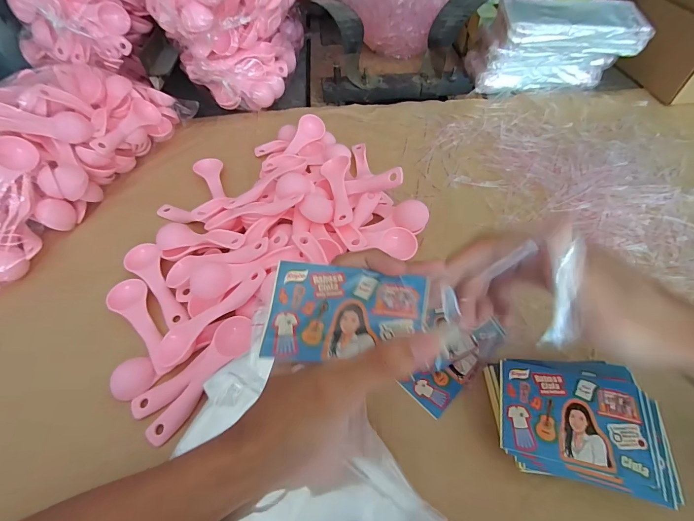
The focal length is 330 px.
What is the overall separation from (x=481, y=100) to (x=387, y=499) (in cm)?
54.0

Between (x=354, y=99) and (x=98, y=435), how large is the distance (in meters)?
0.55

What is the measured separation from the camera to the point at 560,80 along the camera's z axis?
0.53 m

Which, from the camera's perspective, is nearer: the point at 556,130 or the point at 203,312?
the point at 203,312

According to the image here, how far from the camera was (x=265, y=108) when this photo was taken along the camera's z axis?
522 mm

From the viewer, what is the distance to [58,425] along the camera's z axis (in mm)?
323

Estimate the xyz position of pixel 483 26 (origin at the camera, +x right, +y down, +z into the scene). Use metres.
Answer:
(0.224, -0.383, 0.547)

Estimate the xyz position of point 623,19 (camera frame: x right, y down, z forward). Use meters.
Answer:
(0.378, -0.329, 0.456)

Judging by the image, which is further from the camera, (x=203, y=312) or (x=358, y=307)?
(x=203, y=312)

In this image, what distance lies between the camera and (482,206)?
37.4 centimetres

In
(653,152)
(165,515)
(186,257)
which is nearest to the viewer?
(165,515)

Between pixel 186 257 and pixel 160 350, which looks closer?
pixel 160 350

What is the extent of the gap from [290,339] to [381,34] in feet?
1.87

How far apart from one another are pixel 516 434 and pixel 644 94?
1.924ft

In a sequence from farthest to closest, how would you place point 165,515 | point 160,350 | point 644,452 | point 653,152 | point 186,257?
point 653,152 → point 186,257 → point 160,350 → point 644,452 → point 165,515

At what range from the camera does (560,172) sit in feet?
1.27

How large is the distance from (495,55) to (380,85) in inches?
7.12

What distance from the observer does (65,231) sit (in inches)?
14.83

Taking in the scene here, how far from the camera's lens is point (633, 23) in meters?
0.45

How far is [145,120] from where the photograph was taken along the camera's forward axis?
44.4cm

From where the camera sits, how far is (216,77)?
18.87 inches

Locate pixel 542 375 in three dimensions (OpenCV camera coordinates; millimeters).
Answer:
(141, 83, 241)

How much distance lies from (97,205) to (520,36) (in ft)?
1.97
